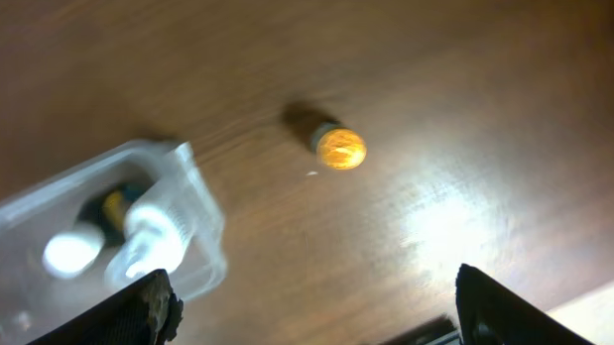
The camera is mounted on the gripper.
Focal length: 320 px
<question>camera to pixel (265, 237) distance pls
(Unit: mm)</question>
<answer>Somewhere near 366 millimeters.</answer>
<question>Let me know the depth of pixel (276, 196). (Unit: mm)</question>
<answer>Somewhere near 355 millimeters.</answer>
<question>Tell me the distance between the camera and pixel (56, 164). (Unit: mm)</question>
<answer>321 millimeters, roughly.</answer>
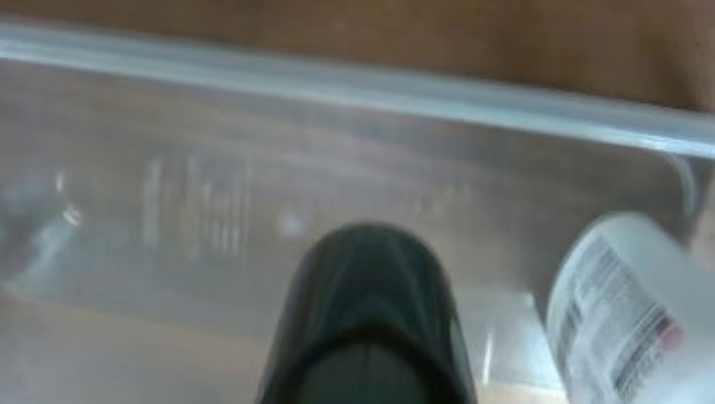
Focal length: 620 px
<question>camera to pixel (163, 265) distance pls
(Unit: mm)</question>
<answer>Somewhere near 256 millimeters.</answer>
<question>Let me know the depth of pixel (633, 115). (Unit: mm)</question>
<answer>Somewhere near 220 millimeters.</answer>
<question>Tell me the distance between the camera and pixel (404, 163). (Unit: mm)</question>
<answer>233 millimeters, roughly.</answer>
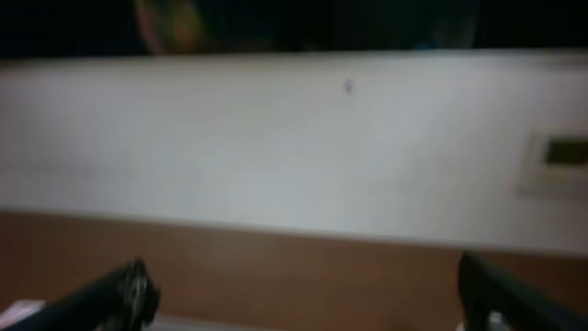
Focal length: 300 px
<question>camera to pixel (311, 65) distance pls
(Unit: mm)</question>
<answer>Somewhere near 589 millimeters.</answer>
<question>Let me know the depth of pixel (178, 192). (Unit: mm)</question>
<answer>Somewhere near 731 millimeters.</answer>
<question>Tell me the distance between the camera and pixel (473, 183). (Unit: mm)</question>
<answer>601 millimeters, roughly.</answer>
